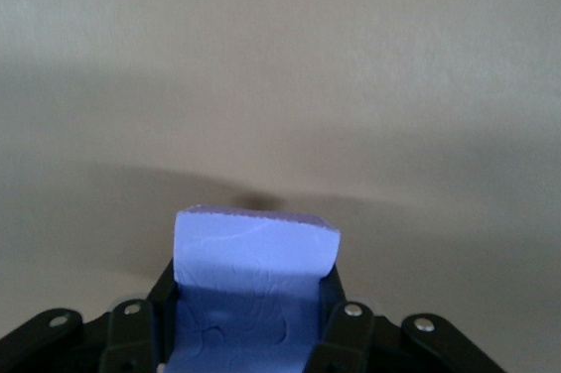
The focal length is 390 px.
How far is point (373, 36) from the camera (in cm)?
21.5
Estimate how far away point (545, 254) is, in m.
0.24
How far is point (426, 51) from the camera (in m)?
0.22
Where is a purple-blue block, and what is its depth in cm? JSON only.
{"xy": [250, 267], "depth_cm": 12.9}
